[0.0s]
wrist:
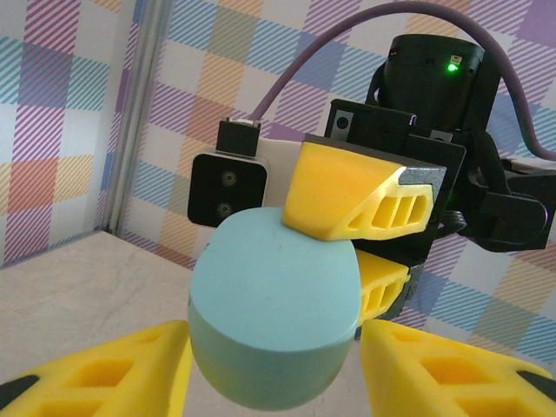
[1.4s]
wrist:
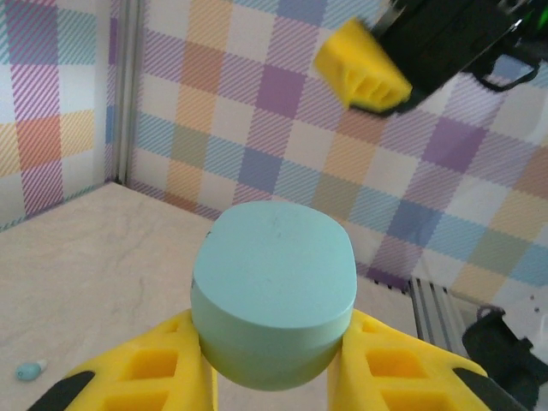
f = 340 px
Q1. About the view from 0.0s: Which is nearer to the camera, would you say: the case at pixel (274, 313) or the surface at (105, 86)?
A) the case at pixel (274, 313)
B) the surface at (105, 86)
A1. A

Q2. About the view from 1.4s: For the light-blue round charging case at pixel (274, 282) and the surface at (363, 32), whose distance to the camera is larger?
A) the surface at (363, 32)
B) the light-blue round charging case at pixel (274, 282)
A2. A

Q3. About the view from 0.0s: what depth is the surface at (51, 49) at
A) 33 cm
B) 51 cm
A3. B

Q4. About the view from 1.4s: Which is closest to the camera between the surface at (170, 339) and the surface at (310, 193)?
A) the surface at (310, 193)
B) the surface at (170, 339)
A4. B

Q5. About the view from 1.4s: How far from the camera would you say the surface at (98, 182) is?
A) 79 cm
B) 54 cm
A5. A

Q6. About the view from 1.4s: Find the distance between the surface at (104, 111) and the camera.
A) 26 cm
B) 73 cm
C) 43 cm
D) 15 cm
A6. B

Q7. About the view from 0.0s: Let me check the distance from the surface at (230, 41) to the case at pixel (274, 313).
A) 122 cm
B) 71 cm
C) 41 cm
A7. B

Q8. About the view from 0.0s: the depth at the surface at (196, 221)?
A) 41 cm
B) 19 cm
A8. B

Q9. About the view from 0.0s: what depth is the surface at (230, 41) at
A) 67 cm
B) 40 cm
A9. A

